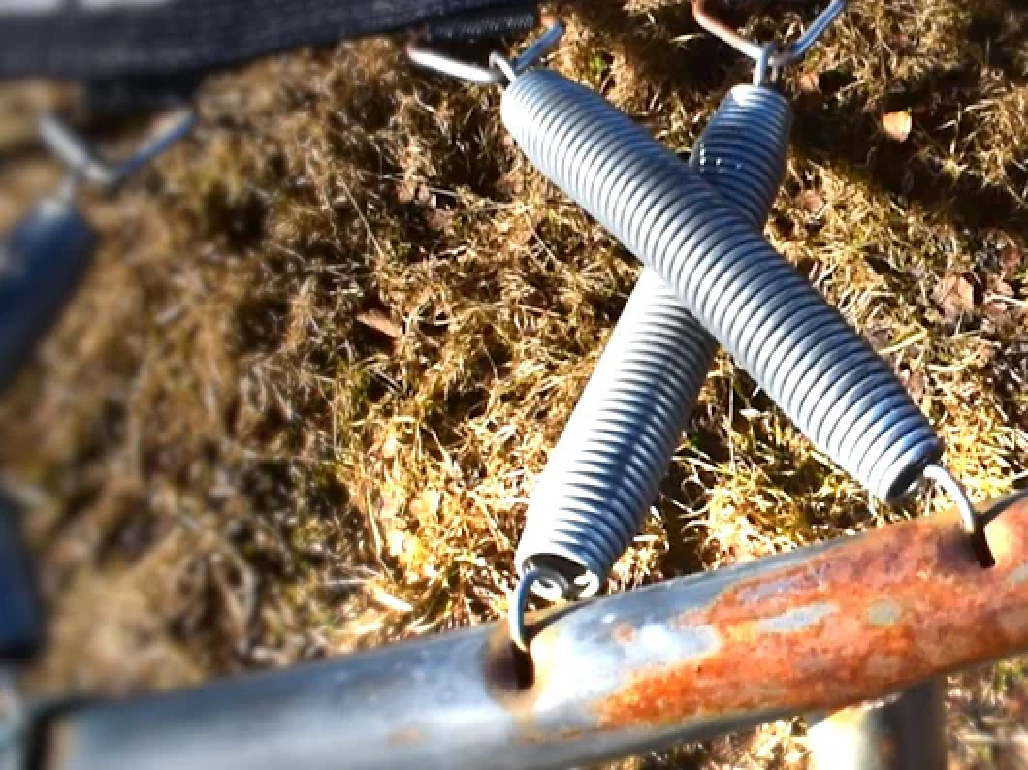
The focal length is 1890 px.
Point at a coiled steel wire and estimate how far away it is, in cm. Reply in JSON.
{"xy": [642, 381], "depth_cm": 52.3}
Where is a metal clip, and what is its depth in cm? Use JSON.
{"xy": [495, 61], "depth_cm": 52.6}
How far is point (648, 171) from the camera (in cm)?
50.3
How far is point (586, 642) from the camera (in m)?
0.440
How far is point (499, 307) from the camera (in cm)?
64.8
